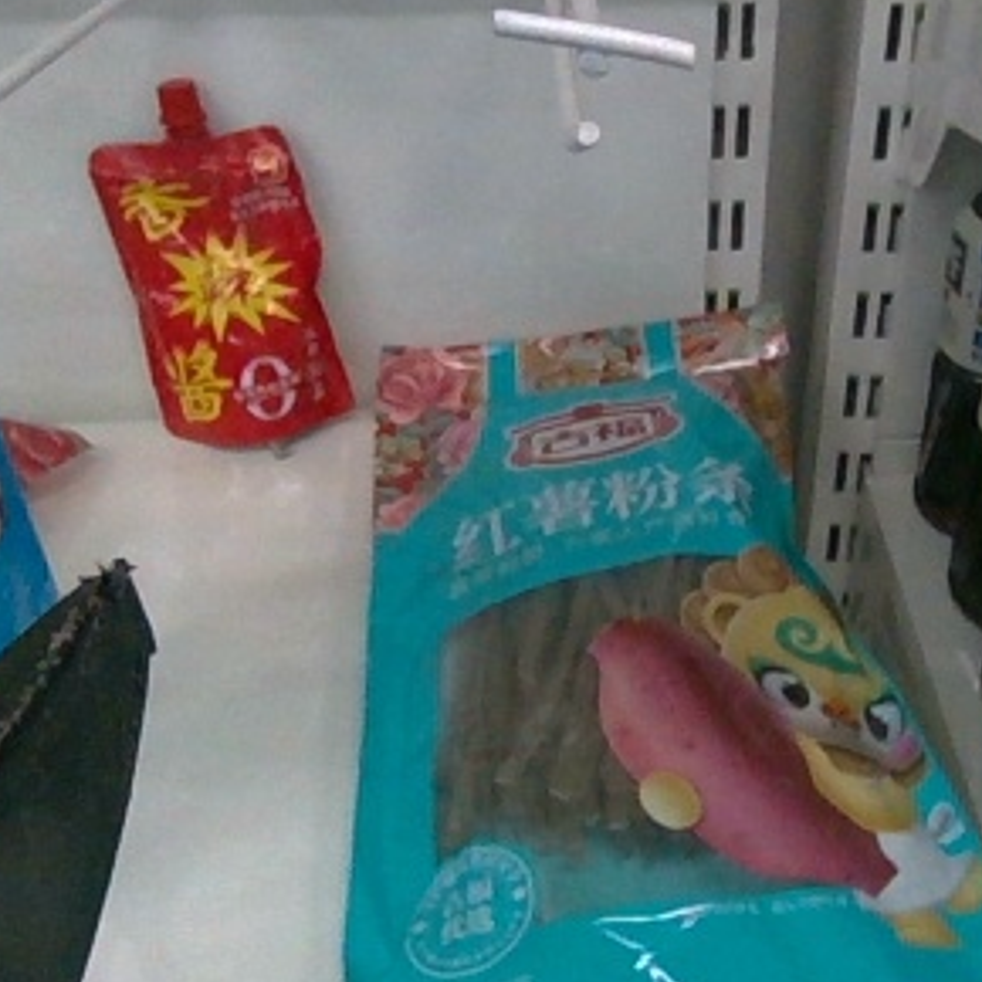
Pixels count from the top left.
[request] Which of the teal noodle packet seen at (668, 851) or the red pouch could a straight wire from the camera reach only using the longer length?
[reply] The red pouch
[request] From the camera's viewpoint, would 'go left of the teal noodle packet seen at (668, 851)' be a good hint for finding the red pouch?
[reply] Yes
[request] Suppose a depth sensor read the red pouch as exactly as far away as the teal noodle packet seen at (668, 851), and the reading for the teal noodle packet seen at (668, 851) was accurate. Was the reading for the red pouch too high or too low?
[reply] Too low
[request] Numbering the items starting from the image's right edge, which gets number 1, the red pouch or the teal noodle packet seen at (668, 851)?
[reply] The teal noodle packet
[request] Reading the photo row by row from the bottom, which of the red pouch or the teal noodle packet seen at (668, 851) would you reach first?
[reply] The teal noodle packet
